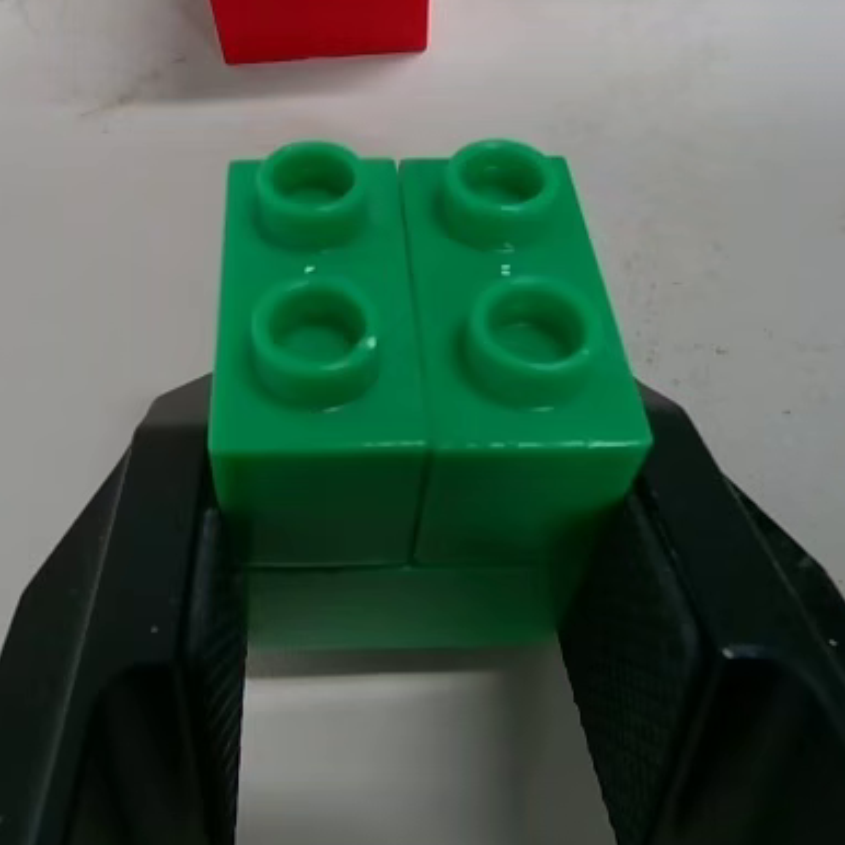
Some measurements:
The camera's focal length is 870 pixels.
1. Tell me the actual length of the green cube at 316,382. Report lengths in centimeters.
~3.8 centimetres
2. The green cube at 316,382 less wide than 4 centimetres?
yes
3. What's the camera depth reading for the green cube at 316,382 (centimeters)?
~6.5 centimetres
